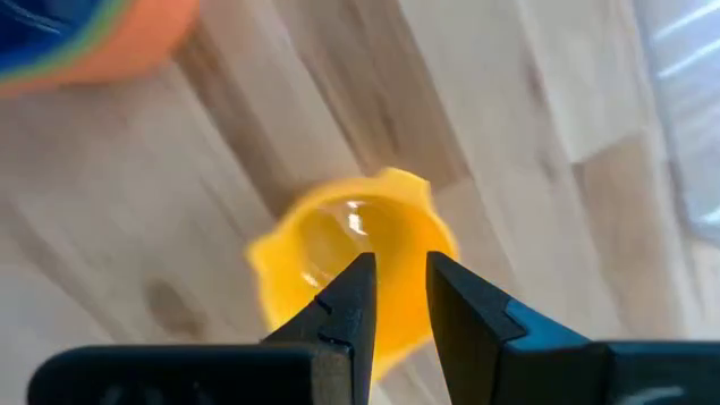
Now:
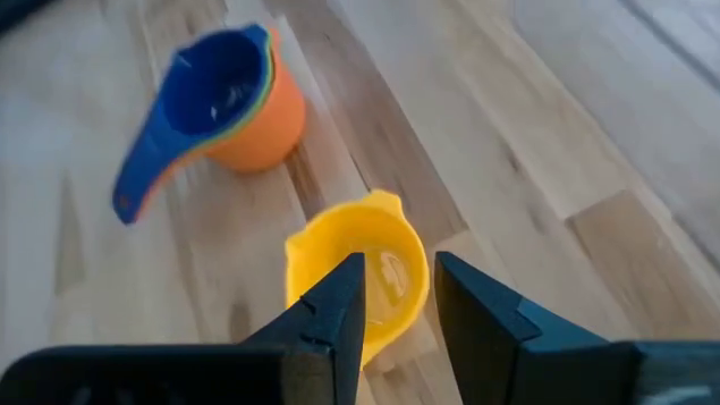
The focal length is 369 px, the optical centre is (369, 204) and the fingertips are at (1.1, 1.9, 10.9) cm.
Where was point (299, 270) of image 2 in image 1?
[276, 280]
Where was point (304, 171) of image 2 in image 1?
[212, 68]
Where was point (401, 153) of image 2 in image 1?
[386, 58]
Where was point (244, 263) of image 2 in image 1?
[148, 230]
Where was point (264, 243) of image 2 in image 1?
[170, 198]
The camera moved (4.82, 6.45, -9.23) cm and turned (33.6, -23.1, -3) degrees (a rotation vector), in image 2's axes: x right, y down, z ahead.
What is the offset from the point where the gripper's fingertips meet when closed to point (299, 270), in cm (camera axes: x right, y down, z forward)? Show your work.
In image 1: (276, 280)
Lens distortion: small
Without the rotation = (276, 280) rotated by (-33.6, 23.1, 3) degrees = (413, 568)
Disparity in y = 568 - 270 = 298 px
Pixels from centre = 568 - 204 = 364 px
Depth = (focal length * move down - pixels from centre * move ahead) / disparity = (369 * 6.45 - 364 * (-9.23)) / 298 = (2380.05 - (-3359.72)) / 298 = 5739.77 / 298 = 19.3 cm
Right of the camera = (x - centre x) * depth / focal length = (299 - 369) * 19.3 / 369 = -3.7 cm
Down from the camera = (y - centre y) * depth / focal length = (270 - 204) * 19.3 / 369 = 3.5 cm
Offset = (right, down, depth) - fingertips = (-3.7, 3.5, 19.3) - (1.1, 1.9, 10.9) = (-4.8, 1.6, 8.4) cm
Between the fingers? no
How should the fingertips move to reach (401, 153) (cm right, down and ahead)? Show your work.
In image 1: (386, 58)
Lens distortion: small
Without the rotation = (386, 58) rotated by (-33.6, 23.1, 3) degrees = (548, 288)
Disparity in x = 548 - 401 = 147 px
Pixels from centre = 548 - 369 = 179 px
Depth = (focal length * move right - pixels from centre * move ahead) / disparity = (369 * 4.82 - 179 * (-9.23)) / 147 = (1778.58 - (-1652.17)) / 147 = 3430.75 / 147 = 23.3 cm
Right of the camera = (x - centre x) * depth / focal length = (401 - 369) * 23.3 / 369 = 2.0 cm
Down from the camera = (y - centre y) * depth / focal length = (153 - 204) * 23.3 / 369 = -3.2 cm
Offset = (right, down, depth) - fingertips = (2.0, -3.2, 23.3) - (1.1, 1.9, 10.9) = (0.9, -5.1, 12.4) cm
Between the fingers? no
